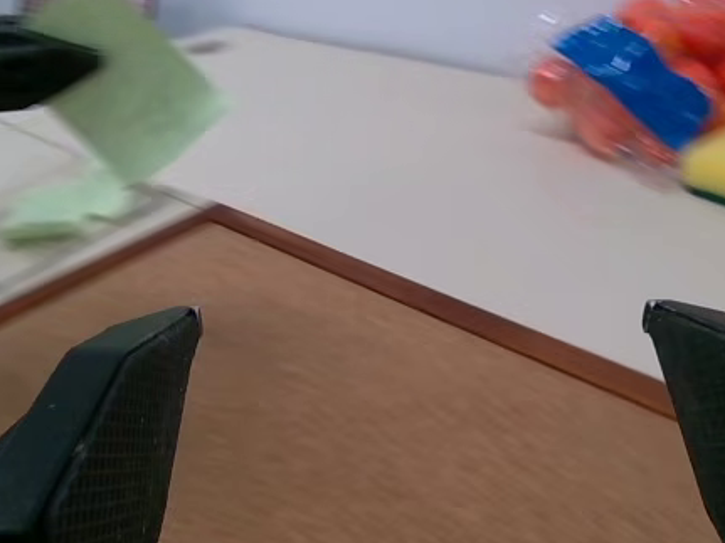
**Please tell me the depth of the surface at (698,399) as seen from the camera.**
From the look of it, the surface at (698,399) is 8.8cm from the camera.

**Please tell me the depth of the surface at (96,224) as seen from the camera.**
From the look of it, the surface at (96,224) is 43.2cm from the camera.

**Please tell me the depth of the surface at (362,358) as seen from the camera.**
From the look of it, the surface at (362,358) is 30.4cm from the camera.

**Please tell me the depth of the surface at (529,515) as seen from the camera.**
From the look of it, the surface at (529,515) is 22.6cm from the camera.

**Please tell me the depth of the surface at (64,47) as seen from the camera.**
From the look of it, the surface at (64,47) is 23.3cm from the camera.

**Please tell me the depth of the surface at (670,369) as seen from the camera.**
From the look of it, the surface at (670,369) is 9.6cm from the camera.

